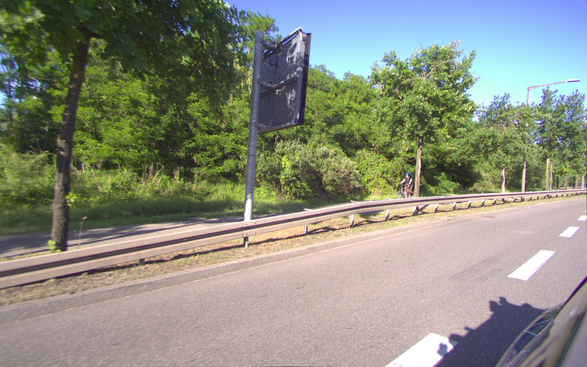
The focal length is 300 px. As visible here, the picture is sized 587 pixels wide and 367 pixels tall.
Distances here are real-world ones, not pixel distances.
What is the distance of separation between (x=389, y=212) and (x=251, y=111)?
7438 millimetres

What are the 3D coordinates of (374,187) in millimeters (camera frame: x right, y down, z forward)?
(5856, 493, 20805)

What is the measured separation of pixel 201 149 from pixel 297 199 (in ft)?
17.7

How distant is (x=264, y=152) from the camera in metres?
16.0

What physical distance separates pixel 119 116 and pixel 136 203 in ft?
18.6

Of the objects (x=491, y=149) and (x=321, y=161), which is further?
(x=491, y=149)

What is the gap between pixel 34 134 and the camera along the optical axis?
63.2 ft

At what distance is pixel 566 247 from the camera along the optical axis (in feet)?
23.3

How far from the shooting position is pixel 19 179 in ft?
31.9

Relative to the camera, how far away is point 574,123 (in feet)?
82.4

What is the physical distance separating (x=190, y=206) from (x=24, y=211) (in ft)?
14.7

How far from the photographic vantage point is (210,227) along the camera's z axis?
809cm

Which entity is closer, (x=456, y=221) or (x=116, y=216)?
(x=116, y=216)

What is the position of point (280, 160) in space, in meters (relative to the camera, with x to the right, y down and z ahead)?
(-0.46, -1.00, 16.10)

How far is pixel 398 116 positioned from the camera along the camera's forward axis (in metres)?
14.2

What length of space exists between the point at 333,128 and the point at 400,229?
1155 cm

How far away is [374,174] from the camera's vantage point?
71.5ft

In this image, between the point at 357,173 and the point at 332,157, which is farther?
the point at 357,173

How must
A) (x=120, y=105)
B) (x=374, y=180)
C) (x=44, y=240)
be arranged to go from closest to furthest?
1. (x=44, y=240)
2. (x=120, y=105)
3. (x=374, y=180)

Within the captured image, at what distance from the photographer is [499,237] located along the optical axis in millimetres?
8157

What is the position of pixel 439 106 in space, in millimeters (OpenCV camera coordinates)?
(5719, -2700, 11572)

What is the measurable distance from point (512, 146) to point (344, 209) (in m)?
17.4

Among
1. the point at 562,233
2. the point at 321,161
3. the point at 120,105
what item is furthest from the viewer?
the point at 321,161
